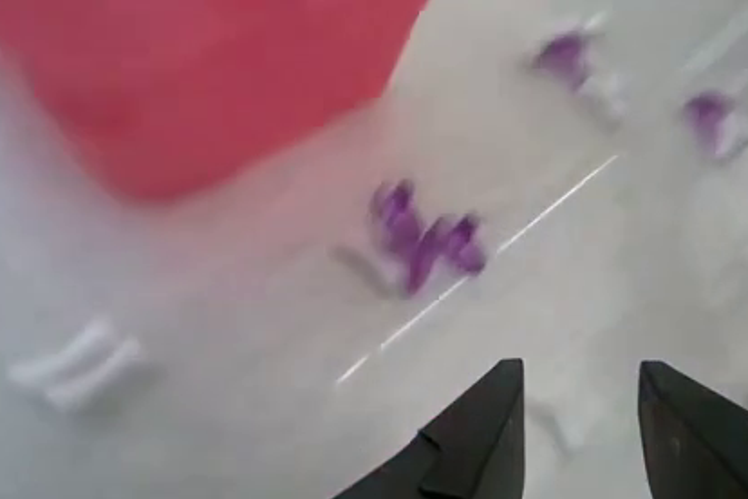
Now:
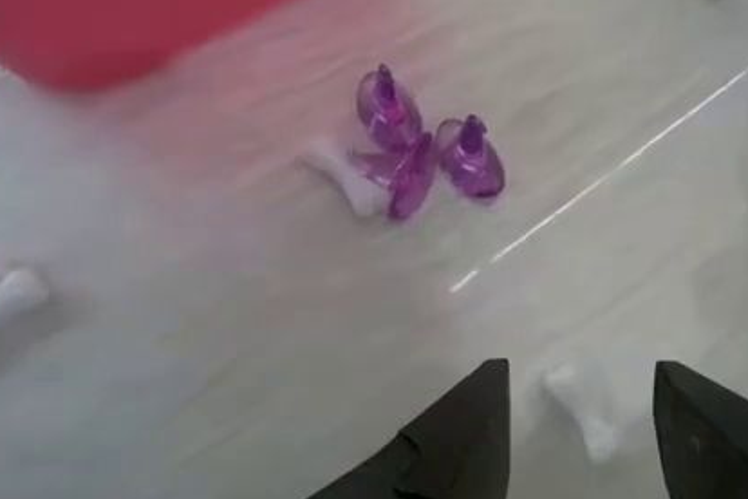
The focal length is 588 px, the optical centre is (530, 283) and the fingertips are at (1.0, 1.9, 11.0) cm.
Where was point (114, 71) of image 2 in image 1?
[189, 187]
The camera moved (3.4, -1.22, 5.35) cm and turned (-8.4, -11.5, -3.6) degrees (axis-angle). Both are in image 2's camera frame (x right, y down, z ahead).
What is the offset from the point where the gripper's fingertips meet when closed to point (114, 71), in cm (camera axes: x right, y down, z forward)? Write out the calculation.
Match in image 1: (189, 187)
Lens distortion: small
With the camera's turn undone = (189, 187) rotated by (8.4, 11.5, 3.6) degrees = (332, 91)
Disparity in x = 332 - 114 = 218 px
Pixels from centre = 332 - 530 = -198 px
Depth = (focal length * move right - pixels from centre * move ahead) / disparity = (588 * 3.4 - (-198) * 5.35) / 218 = (1999.2 - (-1059.3)) / 218 = 3058.5 / 218 = 14.0 cm
Right of the camera ≈ -10.1 cm
Down from the camera ≈ -5.1 cm
Offset = (right, down, depth) - fingertips = (-10.1, -5.1, 14.0) - (1.0, 1.9, 11.0) = (-11.1, -7.0, 3.0) cm
Would the fingertips close on that exact spot? no
